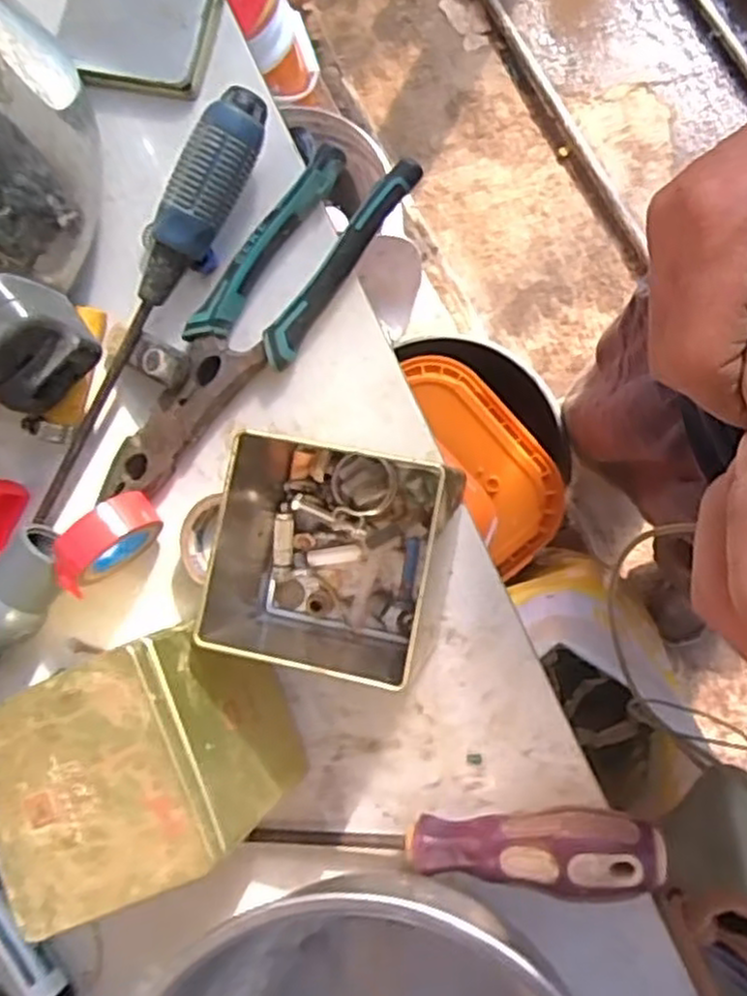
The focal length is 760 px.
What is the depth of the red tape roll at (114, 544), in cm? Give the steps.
Opposite edges: (55, 575), (154, 507)
Real size across the view ≈ 5.7 cm
Size in the image = sqrt((154 - 55)^2 + (575 - 507)^2) = 120 px
Distance = focal length * real size / size in the image = 760 * 5.7 / 120 = 36.1 cm
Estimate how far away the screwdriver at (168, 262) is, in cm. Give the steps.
Opposite edges: (251, 90), (46, 524)
Real size across the view ≈ 23.8 cm
Size in the image = sqrt((251 - 46)^2 + (524 - 90)^2) = 480 px
Distance = focal length * real size / size in the image = 760 * 23.8 / 480 = 37.7 cm
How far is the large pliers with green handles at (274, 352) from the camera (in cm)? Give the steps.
Opposite edges: (101, 488), (423, 174)
Real size across the view ≈ 22.0 cm
Size in the image = sqrt((423 - 101)^2 + (488 - 174)^2) = 450 px
Distance = focal length * real size / size in the image = 760 * 22.0 / 450 = 37.2 cm
